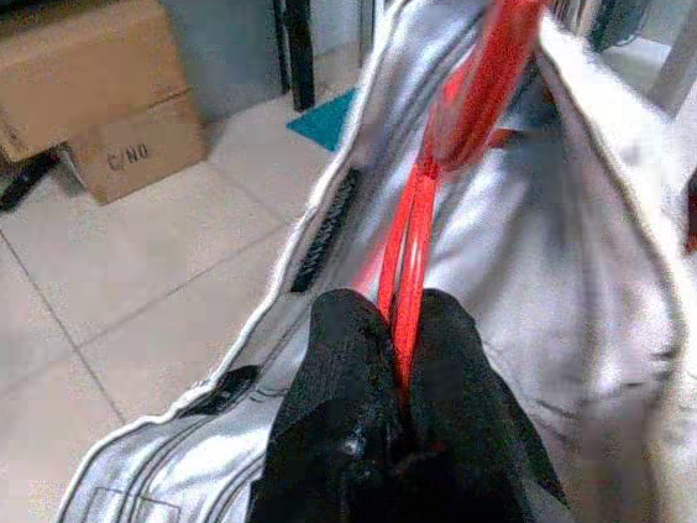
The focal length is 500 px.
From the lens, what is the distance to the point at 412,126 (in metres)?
0.120

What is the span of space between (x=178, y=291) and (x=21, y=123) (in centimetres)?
46.0

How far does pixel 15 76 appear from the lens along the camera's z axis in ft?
3.121

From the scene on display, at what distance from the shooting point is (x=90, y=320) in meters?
0.998

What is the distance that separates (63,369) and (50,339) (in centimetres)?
7.7

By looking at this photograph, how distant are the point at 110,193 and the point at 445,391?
1.287 m

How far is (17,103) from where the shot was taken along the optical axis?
97.5cm

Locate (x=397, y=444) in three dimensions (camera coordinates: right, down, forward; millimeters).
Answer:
(6, 23, 64)

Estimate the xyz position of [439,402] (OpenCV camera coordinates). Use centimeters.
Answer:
(1.2, 1.8, 6.5)

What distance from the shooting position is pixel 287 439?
2.51 inches

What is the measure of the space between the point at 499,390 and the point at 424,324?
0.049 ft

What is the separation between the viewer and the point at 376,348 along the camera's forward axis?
0.073 m

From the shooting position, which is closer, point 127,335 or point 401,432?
point 401,432

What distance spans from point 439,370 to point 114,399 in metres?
0.978

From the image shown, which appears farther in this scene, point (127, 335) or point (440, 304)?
point (127, 335)

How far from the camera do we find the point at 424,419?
0.065m

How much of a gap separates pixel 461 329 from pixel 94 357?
40.41 inches

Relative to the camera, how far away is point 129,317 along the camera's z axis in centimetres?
100.3

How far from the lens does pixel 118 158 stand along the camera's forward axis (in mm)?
1161

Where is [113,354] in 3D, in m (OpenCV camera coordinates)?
(-0.454, 0.178, 0.958)
